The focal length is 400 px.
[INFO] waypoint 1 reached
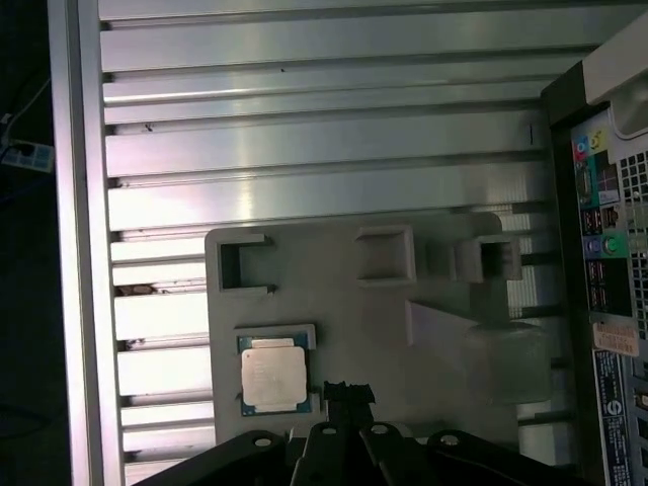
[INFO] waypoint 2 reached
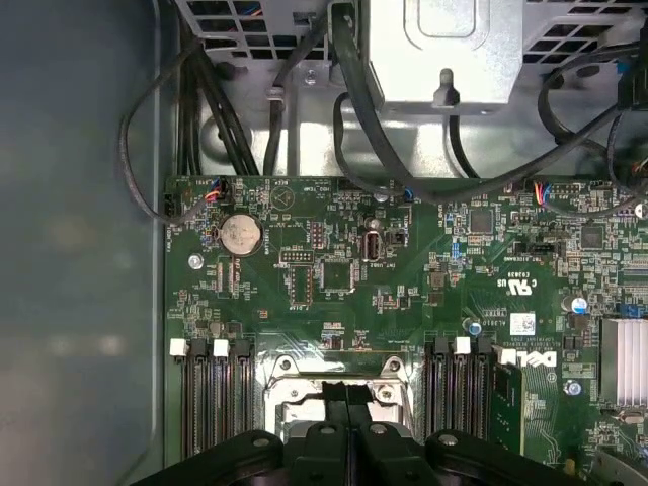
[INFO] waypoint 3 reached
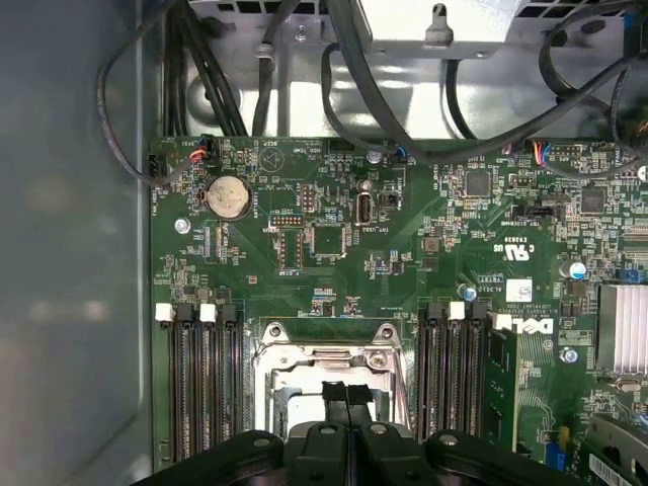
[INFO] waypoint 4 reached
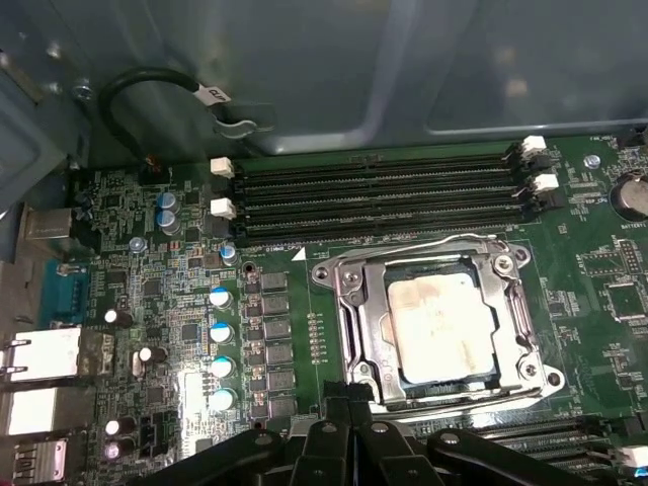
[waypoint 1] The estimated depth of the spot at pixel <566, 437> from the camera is 11.6 inches.
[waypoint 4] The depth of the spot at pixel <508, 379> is 6.5 inches.
